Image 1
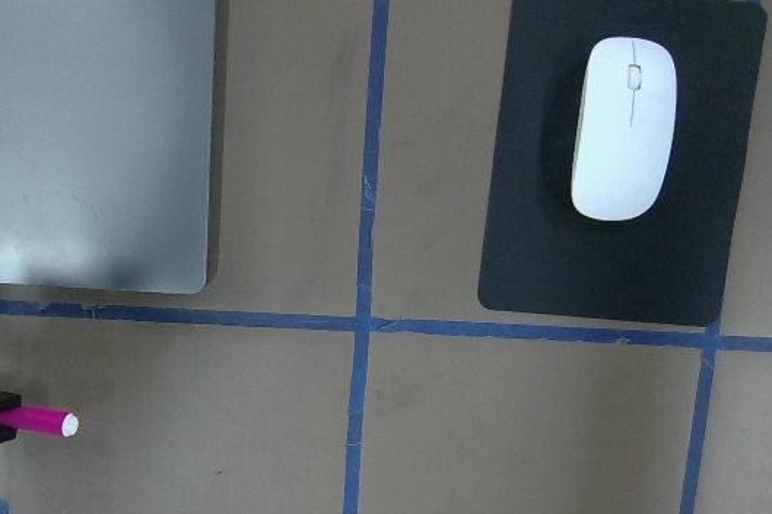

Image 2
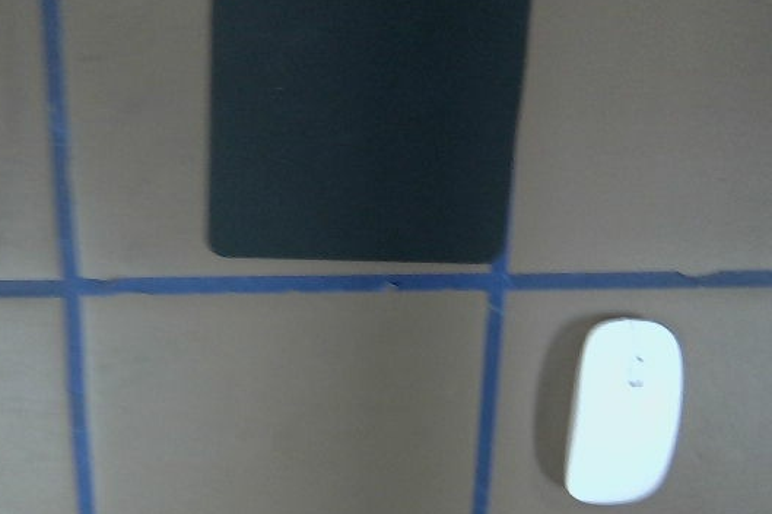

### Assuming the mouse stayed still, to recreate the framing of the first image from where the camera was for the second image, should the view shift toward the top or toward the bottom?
Toward the bottom.

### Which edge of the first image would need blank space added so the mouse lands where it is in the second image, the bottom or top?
Top.

